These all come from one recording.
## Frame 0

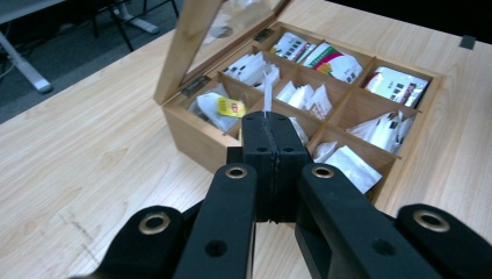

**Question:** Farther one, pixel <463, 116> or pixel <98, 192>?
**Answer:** pixel <463, 116>

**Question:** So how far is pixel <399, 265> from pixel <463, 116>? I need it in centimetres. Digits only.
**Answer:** 41

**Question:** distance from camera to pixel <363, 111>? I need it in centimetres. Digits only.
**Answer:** 29

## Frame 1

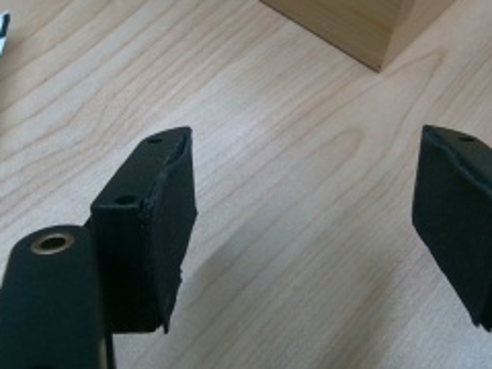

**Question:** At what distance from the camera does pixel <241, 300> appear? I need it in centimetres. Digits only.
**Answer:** 11

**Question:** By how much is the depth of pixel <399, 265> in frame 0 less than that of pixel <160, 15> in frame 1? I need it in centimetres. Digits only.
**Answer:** 12

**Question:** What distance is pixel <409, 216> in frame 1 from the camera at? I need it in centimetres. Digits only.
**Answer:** 12

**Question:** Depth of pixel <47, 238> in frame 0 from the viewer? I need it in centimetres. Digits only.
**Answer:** 25

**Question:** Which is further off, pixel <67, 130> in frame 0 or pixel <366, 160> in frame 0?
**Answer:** pixel <67, 130> in frame 0

